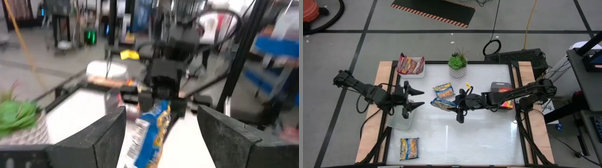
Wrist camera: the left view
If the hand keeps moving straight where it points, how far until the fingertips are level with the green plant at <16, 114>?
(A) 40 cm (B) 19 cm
B
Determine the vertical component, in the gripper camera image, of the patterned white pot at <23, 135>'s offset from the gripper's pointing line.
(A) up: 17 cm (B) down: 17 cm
B
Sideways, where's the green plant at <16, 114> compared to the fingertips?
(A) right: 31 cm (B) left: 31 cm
B
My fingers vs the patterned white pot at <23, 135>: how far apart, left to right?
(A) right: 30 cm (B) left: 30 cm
B
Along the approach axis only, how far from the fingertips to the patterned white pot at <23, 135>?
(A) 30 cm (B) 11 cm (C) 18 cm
C
